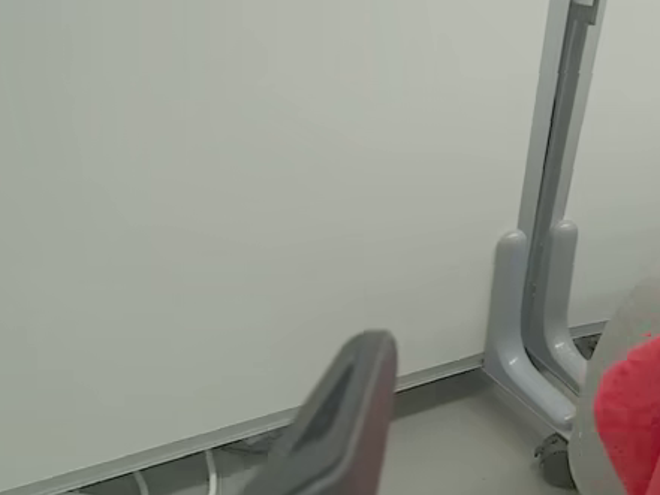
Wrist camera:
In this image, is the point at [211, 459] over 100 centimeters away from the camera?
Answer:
nope
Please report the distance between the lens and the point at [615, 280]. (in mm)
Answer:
Roughly 939 millimeters from the viewpoint.
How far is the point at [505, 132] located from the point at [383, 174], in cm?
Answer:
Around 14.2 centimeters.
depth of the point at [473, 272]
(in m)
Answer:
Depth: 0.827 meters.
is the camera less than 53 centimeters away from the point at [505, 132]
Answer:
nope
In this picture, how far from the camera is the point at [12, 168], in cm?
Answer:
Maybe 60.5 centimeters.
